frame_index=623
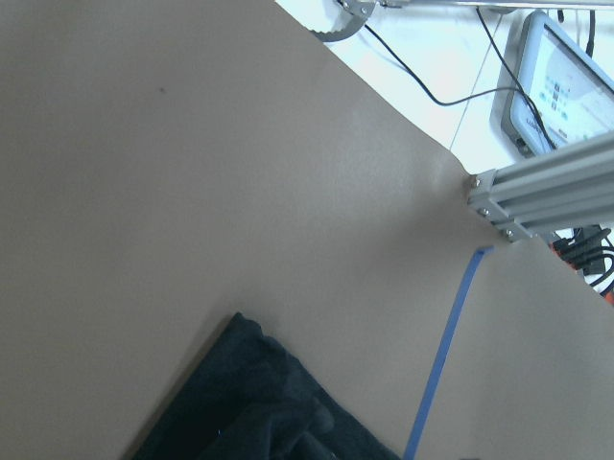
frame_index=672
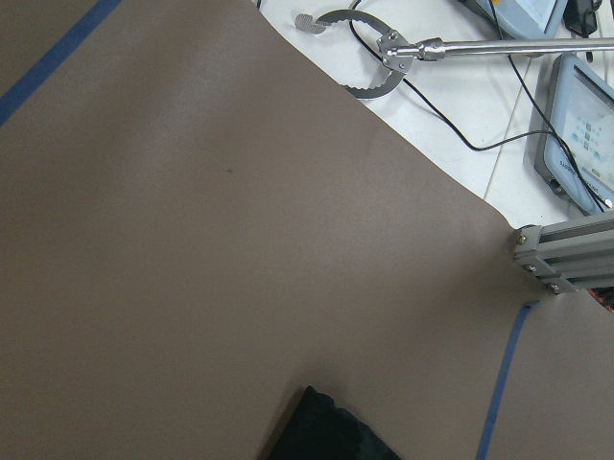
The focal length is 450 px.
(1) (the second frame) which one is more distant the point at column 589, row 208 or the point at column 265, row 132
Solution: Probably the point at column 589, row 208.
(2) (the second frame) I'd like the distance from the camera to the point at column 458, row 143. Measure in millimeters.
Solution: About 553 millimetres from the camera.
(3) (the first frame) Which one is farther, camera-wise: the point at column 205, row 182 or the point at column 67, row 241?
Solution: The point at column 205, row 182, it's more distant.
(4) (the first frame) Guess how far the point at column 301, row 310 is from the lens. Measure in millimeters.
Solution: Approximately 303 millimetres.
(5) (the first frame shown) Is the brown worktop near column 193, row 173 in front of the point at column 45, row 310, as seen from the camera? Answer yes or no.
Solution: No.
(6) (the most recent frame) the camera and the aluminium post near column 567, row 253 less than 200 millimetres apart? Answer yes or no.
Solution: No.
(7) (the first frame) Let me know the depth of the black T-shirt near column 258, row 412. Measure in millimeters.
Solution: It's about 263 millimetres away.
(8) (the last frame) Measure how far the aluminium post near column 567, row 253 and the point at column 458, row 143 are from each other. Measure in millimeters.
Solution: Looks like 233 millimetres.
